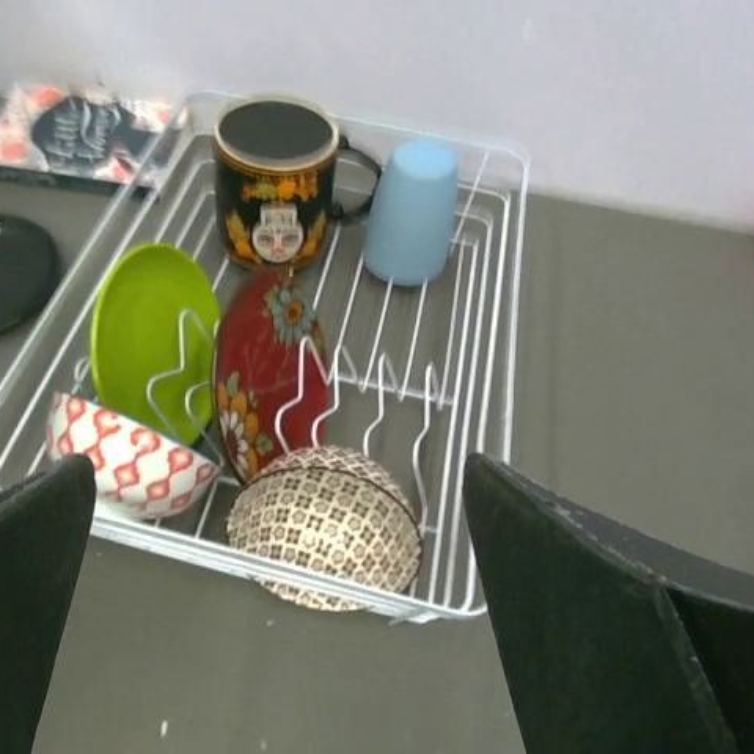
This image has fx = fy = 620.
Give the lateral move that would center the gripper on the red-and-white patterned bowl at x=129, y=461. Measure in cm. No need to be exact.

Roughly 9 cm to the left for the red-and-white patterned bowl at x=129, y=461.

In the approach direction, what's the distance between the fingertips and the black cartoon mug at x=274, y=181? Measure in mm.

Around 345 mm to go.

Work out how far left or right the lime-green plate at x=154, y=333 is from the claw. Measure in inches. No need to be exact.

Probably 4 in to the left.

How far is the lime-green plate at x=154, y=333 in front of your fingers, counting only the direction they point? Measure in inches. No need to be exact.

9 in.

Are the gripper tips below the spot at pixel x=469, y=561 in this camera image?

No.

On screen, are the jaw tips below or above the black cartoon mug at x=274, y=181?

In the photo, the jaw tips are below the black cartoon mug at x=274, y=181.

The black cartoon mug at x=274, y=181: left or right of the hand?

I'm going with left.

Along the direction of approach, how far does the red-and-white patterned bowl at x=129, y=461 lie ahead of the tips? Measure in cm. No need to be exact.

Close to 11 cm.

